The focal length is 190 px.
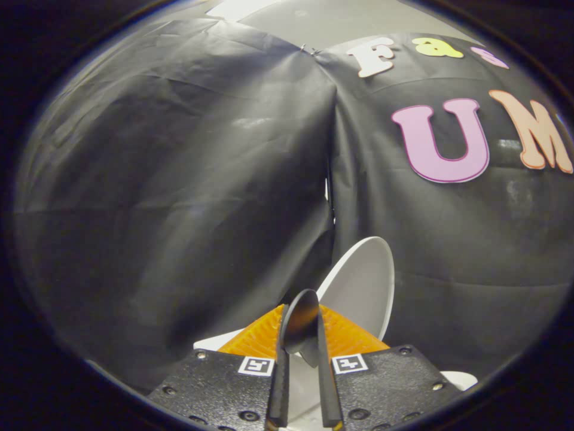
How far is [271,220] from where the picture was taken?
0.37 m

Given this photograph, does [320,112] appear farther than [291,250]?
Yes

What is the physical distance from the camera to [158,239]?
28.5cm

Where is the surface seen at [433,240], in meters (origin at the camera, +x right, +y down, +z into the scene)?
(0.360, 0.071, 0.371)

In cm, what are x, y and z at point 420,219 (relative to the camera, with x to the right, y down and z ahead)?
(33.5, 1.0, 40.1)

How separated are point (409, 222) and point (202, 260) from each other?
0.48 metres

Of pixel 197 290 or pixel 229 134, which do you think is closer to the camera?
pixel 197 290

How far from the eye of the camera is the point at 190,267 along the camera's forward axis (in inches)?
11.74

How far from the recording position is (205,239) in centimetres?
31.9

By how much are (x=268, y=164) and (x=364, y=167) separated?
0.902 feet

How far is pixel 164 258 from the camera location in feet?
0.93

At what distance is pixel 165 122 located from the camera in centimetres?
30.9

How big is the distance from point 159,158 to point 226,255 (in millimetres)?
261

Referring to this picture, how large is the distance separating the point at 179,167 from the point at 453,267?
26.31 inches

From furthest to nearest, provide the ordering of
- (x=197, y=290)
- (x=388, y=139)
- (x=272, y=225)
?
1. (x=388, y=139)
2. (x=272, y=225)
3. (x=197, y=290)

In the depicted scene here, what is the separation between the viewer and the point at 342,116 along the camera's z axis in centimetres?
50.7

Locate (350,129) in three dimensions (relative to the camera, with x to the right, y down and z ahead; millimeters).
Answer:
(182, -300, 502)

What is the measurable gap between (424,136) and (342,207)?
34.1 centimetres

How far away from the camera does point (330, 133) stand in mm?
494

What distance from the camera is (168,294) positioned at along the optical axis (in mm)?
269

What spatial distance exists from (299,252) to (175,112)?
46.5 centimetres

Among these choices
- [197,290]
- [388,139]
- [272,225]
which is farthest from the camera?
[388,139]

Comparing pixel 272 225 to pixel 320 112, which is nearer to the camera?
pixel 272 225
